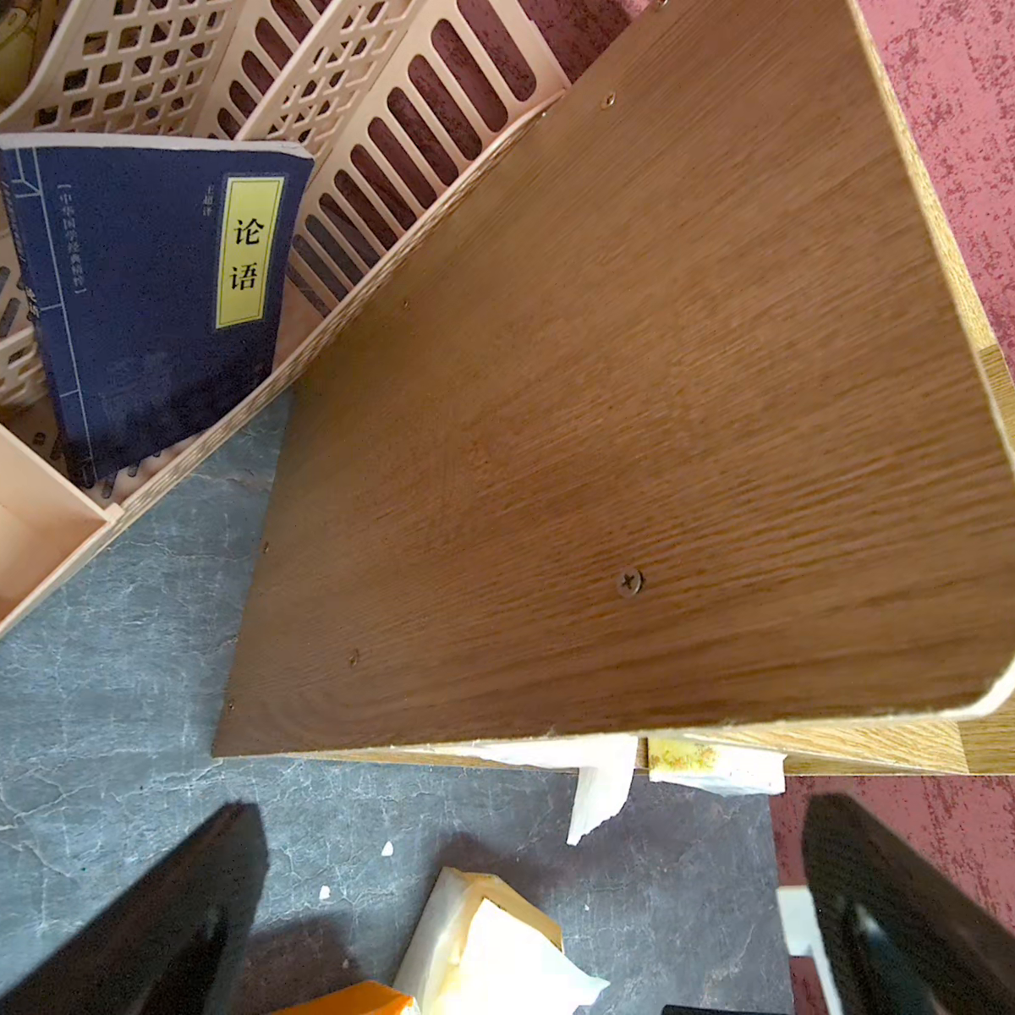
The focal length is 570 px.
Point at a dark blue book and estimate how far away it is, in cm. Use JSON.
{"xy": [150, 223], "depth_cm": 26.6}
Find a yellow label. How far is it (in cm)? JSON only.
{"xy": [251, 202], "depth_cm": 29.7}
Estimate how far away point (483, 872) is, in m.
0.454
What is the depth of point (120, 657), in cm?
32.8
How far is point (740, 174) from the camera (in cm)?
16.6
